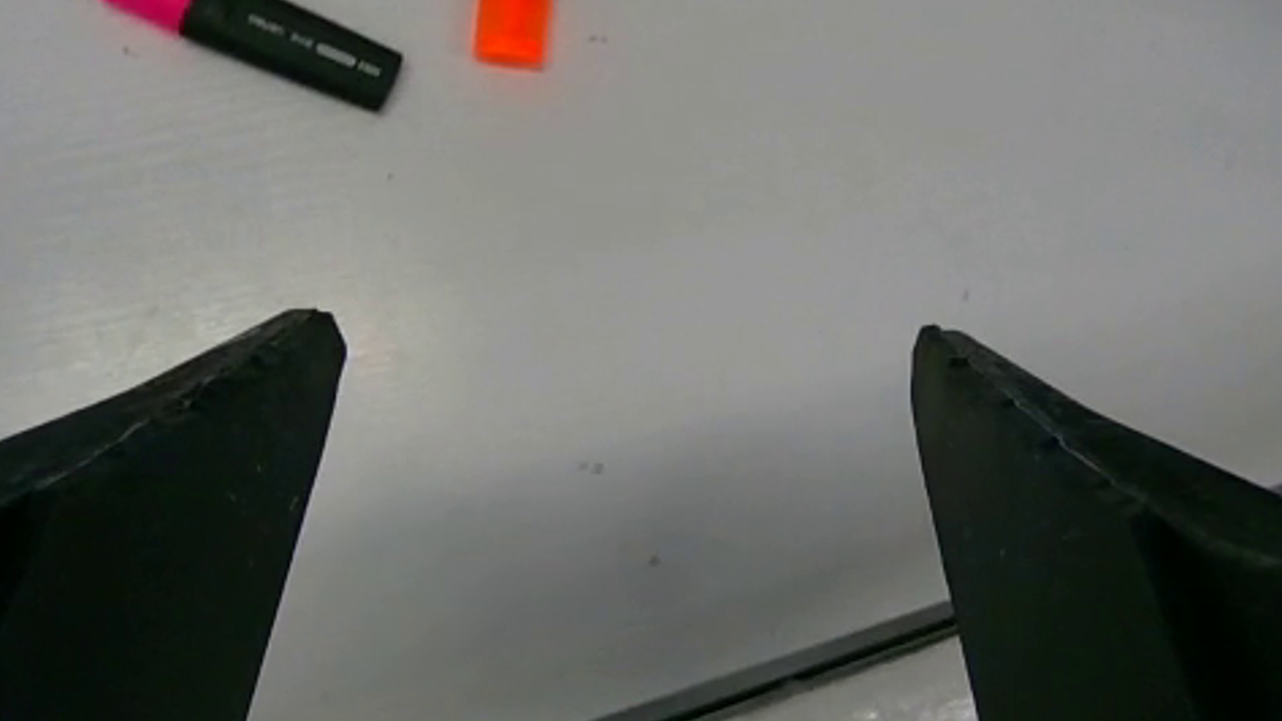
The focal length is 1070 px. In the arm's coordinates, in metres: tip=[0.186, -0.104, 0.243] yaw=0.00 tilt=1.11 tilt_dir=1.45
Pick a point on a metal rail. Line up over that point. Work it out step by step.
Metal rail: at (879, 649)
Spot straight below the gripper: (487, 410)
Gap right in the picture ~ 0.147 m
Gap up in the picture ~ -0.085 m
Picture right, in the arm's axes = (cos(yaw), sin(yaw)) = (cos(0.00), sin(0.00)) = (1.000, 0.000)
Picture up, in the arm's axes = (-sin(yaw), cos(yaw)) = (0.000, 1.000)
Move = gap right * picture right + gap up * picture up = 0.147 * (1.000, 0.000) + (-0.085) * (0.000, 1.000) = (0.147, -0.085) m
Target = tip + move = (0.186, -0.104) + (0.147, -0.085) = (0.333, -0.189) m
Distance to move = sqrt(0.147**2 + (-0.085)**2) = 0.170 m
Lined up to begin with (within 0.02 m)? 0.170 >= 0.02, so no
